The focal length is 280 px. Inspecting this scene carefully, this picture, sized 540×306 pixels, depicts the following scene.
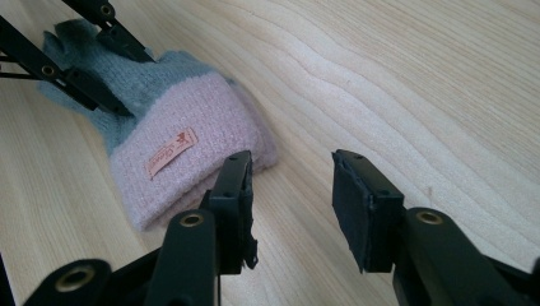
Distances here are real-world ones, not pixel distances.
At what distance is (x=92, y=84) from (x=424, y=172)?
0.186 metres

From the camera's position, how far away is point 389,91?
15.9 cm

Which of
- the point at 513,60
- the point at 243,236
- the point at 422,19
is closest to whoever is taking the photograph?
the point at 243,236

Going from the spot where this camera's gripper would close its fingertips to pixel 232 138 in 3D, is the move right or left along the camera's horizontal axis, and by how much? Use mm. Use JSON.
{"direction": "left", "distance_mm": 28}

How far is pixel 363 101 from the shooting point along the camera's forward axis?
161 millimetres

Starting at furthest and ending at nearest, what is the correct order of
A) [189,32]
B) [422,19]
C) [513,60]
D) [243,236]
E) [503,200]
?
[189,32], [422,19], [513,60], [503,200], [243,236]

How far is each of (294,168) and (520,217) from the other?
107 mm

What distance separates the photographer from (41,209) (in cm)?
18.4

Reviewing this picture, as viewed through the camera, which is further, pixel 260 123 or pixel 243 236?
pixel 260 123

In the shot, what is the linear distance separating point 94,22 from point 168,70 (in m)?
0.049

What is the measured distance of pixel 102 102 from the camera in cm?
15.9

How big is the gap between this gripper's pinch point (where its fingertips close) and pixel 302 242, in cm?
5.0

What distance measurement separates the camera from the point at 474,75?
0.498 ft

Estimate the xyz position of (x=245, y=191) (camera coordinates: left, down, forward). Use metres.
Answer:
(0.007, 0.011, 0.077)

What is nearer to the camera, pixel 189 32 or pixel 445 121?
pixel 445 121

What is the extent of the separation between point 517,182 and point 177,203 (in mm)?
167

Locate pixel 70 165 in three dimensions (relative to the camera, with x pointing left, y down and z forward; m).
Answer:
(0.138, 0.009, 0.191)

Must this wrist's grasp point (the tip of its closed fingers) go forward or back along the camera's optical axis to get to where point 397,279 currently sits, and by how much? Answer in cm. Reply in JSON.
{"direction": "back", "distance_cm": 4.2}

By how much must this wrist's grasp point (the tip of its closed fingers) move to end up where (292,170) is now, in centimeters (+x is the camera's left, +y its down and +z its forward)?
(-0.4, 0.3, 4.3)

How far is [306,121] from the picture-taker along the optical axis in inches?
6.45

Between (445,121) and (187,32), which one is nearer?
(445,121)

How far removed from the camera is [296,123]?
165 millimetres

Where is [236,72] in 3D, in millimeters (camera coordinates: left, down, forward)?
(22, -54, 187)

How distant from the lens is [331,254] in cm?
13.7

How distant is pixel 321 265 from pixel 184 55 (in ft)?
0.518

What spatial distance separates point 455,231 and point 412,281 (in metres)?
0.015

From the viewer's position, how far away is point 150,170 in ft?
0.490
